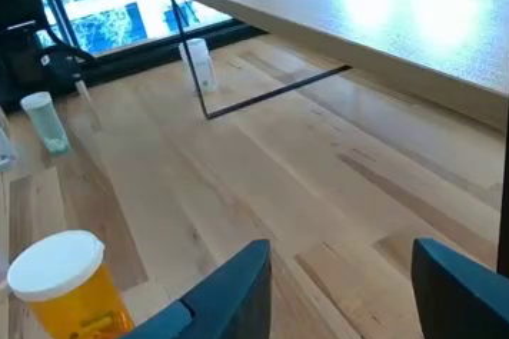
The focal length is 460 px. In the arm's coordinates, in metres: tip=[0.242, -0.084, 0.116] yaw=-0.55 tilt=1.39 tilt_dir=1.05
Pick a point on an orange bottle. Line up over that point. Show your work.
Orange bottle: at (67, 288)
Going straight down, the gripper lands: below the image
Error right in the image ~ -0.136 m
Error up in the image ~ 0.078 m
Image right, in the arm's axes = (cos(yaw), sin(yaw)) = (cos(-0.55), sin(-0.55)) = (0.853, -0.523)
Image up, in the arm's axes = (-sin(yaw), cos(yaw)) = (0.523, 0.853)
Move = error right * image right + error up * image up = -0.136 * (0.853, -0.523) + 0.078 * (0.523, 0.853) = (-0.075, 0.138) m
Goal = tip + move = (0.242, -0.084) + (-0.075, 0.138) = (0.167, 0.054) m
Length of the move = sqrt((-0.075)**2 + 0.138**2) = 0.157 m
Lined up before the move (within 0.02 m)? 0.157 >= 0.02, so no
